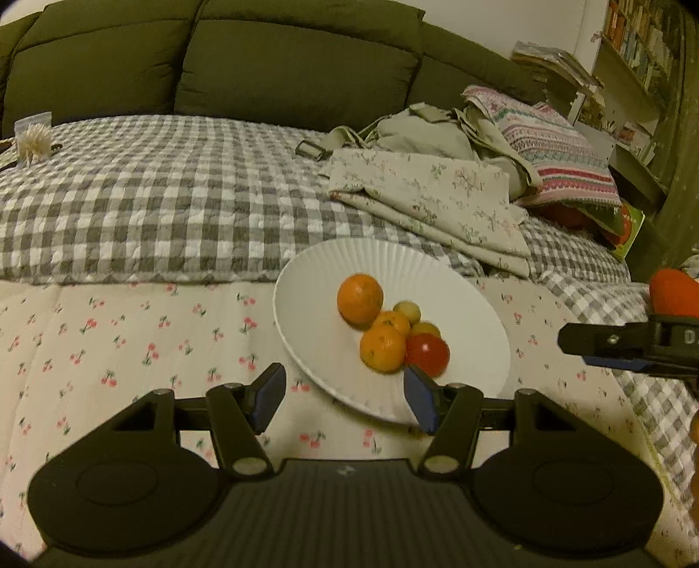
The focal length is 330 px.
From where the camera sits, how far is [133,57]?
485mm

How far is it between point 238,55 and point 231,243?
1.950 ft

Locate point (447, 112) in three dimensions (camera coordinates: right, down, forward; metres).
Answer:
(0.242, -0.431, 0.662)

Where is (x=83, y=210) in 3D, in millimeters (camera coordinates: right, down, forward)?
(-265, -84, 242)

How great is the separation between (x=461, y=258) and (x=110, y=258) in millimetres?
387

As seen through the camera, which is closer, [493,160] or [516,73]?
[493,160]

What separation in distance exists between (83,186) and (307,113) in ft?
1.782

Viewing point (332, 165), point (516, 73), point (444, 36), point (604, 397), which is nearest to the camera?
point (604, 397)

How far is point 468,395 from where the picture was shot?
3.69 inches

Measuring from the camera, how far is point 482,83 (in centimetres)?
75.5

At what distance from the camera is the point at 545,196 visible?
1.660ft

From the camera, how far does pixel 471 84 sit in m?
0.747

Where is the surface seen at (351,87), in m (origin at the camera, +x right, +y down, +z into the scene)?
(0.015, -0.486, 0.656)

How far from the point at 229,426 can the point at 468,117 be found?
78.8cm

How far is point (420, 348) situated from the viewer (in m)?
0.241

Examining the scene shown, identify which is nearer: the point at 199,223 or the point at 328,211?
the point at 199,223

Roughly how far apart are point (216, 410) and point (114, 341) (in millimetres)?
203

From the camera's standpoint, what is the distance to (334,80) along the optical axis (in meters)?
0.642

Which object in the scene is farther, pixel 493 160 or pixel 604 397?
pixel 493 160

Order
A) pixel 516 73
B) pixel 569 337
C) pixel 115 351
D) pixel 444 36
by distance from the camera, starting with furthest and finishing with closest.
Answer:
pixel 516 73 → pixel 444 36 → pixel 115 351 → pixel 569 337

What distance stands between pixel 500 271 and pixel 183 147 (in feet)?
1.622

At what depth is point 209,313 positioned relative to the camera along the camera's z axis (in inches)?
10.39

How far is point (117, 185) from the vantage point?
27.0 centimetres
